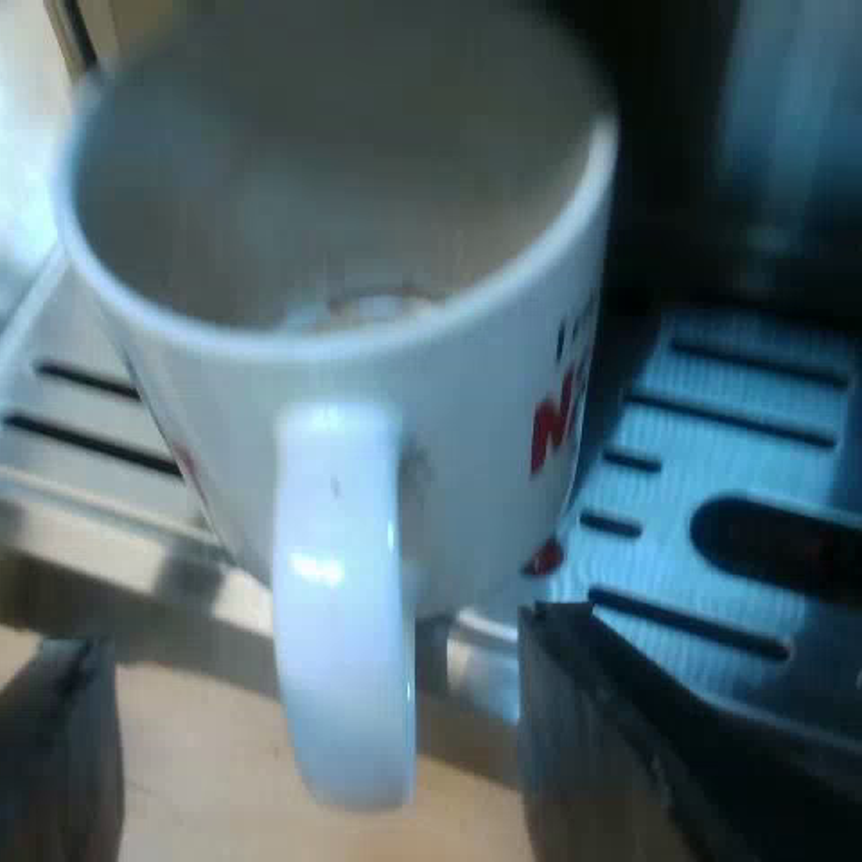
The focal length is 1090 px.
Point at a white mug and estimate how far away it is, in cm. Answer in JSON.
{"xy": [333, 207], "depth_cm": 21.9}
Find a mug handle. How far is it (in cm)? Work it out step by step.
Location: (345, 620)
Edge pixels: (331, 405), (353, 808)
Size in the image = sqrt((353 - 331)^2 + (808 - 405)^2) = 404 px
Real size ≈ 5.5 cm
Distance from the camera = focal length * real size / size in the image = 1090 * 5.5 / 404 = 14.8 cm
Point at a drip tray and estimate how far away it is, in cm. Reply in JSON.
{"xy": [29, 503], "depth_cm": 24.9}
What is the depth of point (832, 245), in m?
0.240
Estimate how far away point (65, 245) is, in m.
0.159
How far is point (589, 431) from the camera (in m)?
0.236
